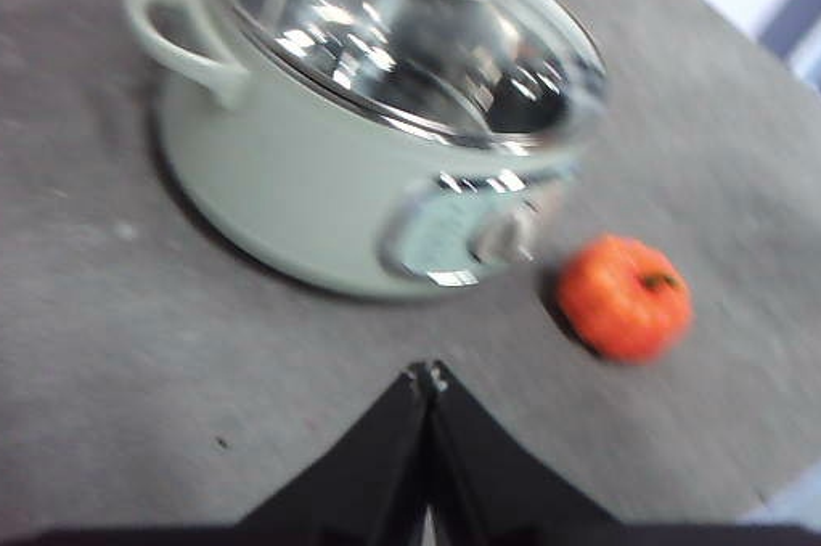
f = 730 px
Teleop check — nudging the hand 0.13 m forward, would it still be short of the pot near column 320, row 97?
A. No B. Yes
B.
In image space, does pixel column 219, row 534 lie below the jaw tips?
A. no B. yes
B.
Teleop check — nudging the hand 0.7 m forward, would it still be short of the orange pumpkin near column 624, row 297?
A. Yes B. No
B.
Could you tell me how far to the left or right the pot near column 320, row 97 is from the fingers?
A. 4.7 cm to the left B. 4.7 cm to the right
A.
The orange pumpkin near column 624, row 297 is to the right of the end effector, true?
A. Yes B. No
A.
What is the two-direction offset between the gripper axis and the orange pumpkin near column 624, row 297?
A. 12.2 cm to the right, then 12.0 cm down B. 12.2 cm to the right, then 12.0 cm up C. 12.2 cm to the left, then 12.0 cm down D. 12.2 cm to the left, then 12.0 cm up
A.
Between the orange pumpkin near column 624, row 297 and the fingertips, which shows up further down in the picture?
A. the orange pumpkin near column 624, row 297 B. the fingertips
B.
